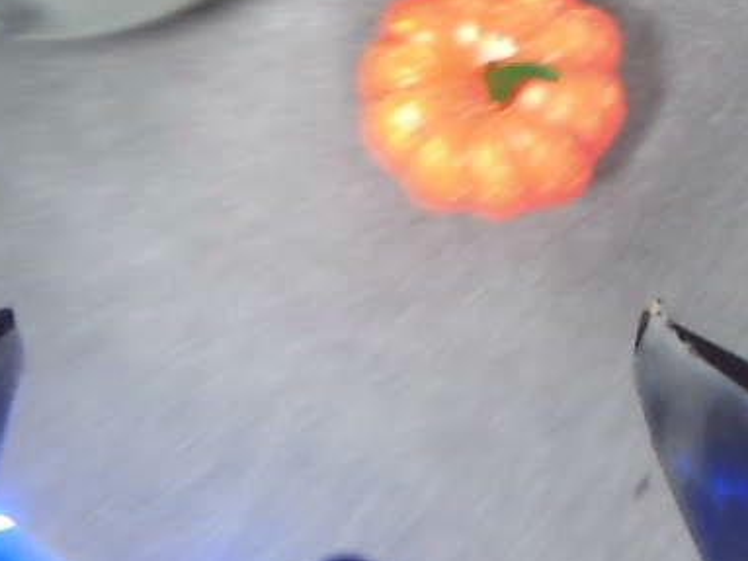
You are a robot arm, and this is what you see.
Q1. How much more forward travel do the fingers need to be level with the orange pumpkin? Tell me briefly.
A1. 13.4cm in the pointing direction.

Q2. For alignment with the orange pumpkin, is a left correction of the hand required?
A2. no

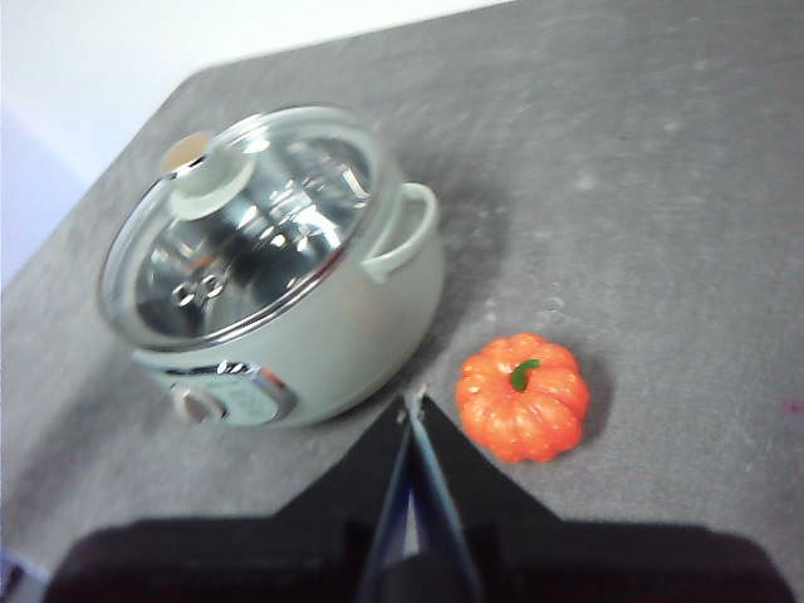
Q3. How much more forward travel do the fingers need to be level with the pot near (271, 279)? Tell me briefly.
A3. 39.6cm in the pointing direction.

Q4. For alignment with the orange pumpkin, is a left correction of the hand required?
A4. no

